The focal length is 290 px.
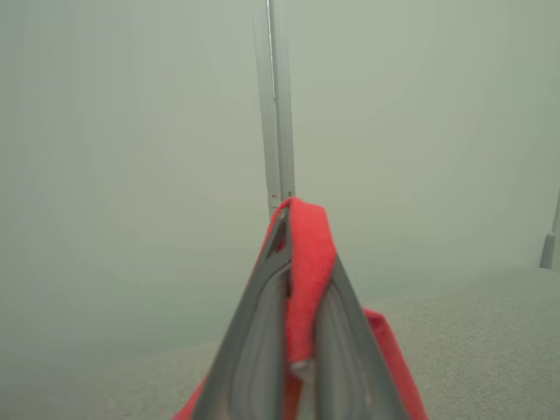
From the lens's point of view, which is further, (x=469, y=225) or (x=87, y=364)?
(x=469, y=225)

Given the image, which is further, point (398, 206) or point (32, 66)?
point (398, 206)

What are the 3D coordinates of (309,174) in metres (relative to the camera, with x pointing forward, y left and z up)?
(0.695, -0.074, 0.087)

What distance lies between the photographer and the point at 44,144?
0.530 metres

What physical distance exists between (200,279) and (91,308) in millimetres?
237

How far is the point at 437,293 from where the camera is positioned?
1.624ft

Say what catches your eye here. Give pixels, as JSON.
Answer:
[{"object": "garment", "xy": [307, 262]}]

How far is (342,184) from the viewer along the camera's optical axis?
0.724m

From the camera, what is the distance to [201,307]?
70.2cm

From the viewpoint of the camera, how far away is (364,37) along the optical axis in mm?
639

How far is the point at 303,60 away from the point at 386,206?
0.428 metres

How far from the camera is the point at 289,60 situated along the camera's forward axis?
0.614 m

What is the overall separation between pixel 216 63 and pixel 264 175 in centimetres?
25.2

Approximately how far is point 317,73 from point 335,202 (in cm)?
31.2

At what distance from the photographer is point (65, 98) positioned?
519 millimetres

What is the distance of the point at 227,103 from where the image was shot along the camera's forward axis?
59.3 cm

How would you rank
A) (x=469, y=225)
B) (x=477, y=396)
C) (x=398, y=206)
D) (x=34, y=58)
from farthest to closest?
(x=469, y=225) → (x=398, y=206) → (x=34, y=58) → (x=477, y=396)

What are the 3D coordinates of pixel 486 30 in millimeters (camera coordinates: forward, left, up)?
(704, -551, 480)
